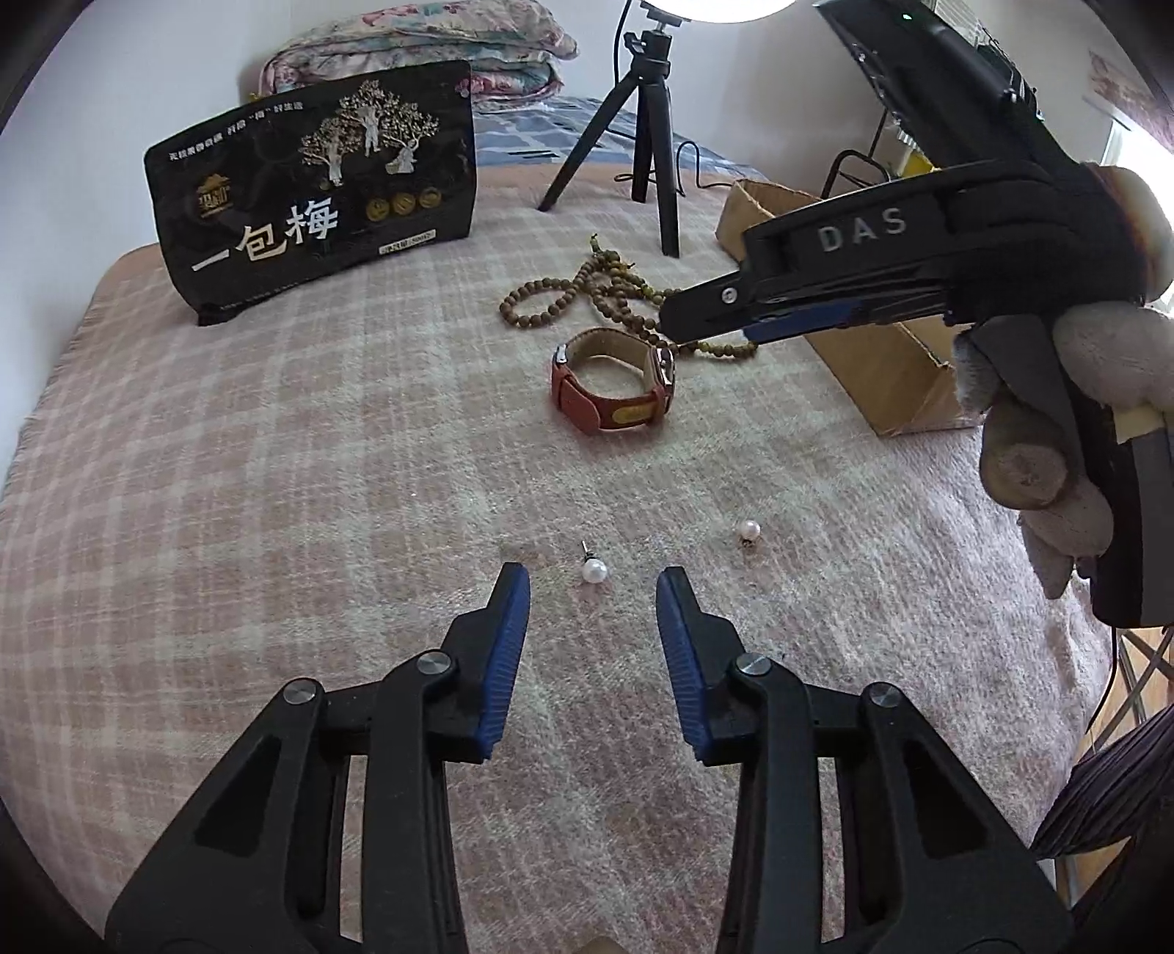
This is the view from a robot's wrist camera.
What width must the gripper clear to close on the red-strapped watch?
I'd say 56 mm.
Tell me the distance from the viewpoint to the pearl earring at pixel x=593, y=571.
Estimated at 160 mm.
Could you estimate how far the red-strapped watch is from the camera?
Depth: 196 mm.
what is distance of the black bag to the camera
Looks like 210 mm.
